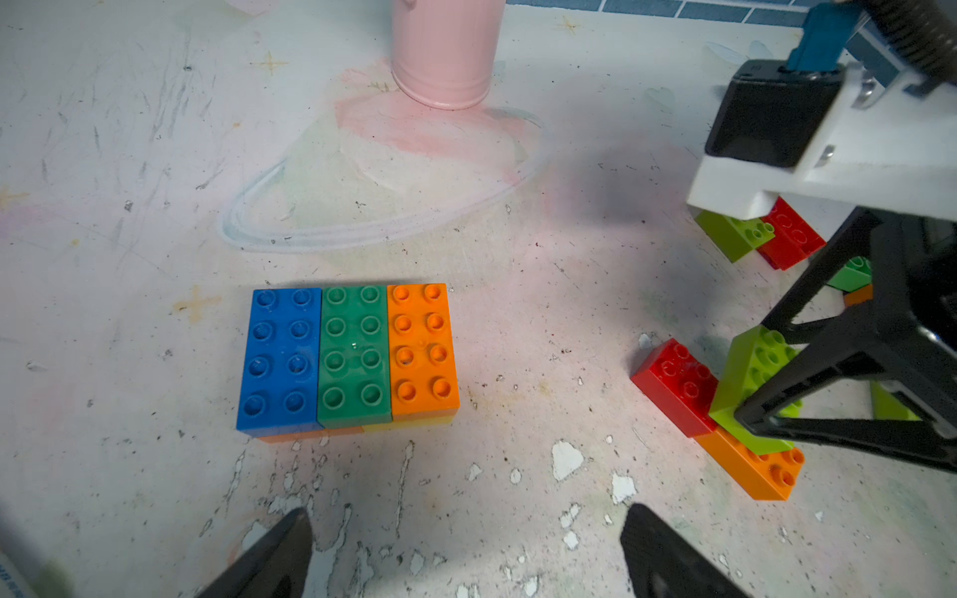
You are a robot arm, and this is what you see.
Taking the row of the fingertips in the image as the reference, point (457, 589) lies below it.
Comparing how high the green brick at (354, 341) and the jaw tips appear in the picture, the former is higher.
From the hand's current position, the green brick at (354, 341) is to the left.
